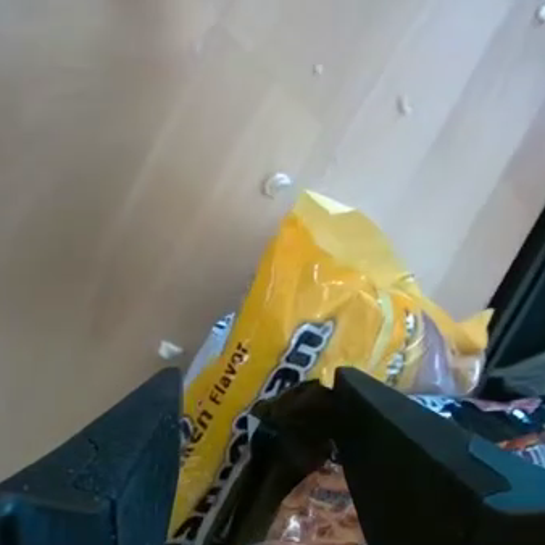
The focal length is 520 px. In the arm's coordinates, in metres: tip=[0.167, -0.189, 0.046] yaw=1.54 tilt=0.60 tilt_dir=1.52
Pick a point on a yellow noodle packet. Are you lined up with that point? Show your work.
Yellow noodle packet: pixel (308, 349)
Going straight down, the gripper lands at: (255, 386)
Error right in the picture ≈ 0.009 m
Error up in the picture ≈ 0.009 m
Picture right, in the arm's axes = (cos(yaw), sin(yaw)) = (cos(1.54), sin(1.54)) = (0.031, 1.000)
Picture up, in the arm's axes = (-sin(yaw), cos(yaw)) = (-1.000, 0.031)
Move = error right × picture right + error up × picture up = 0.009 × (0.031, 1.000) + 0.009 × (-1.000, 0.031) = (-0.009, 0.009) m
Goal = tip + move = (0.167, -0.189) + (-0.009, 0.009) = (0.158, -0.180) m
Length of the move = √((-0.009)² + 0.009²) = 0.013 m
Lined up (within 0.02 m)? 0.013 < 0.02, so yes
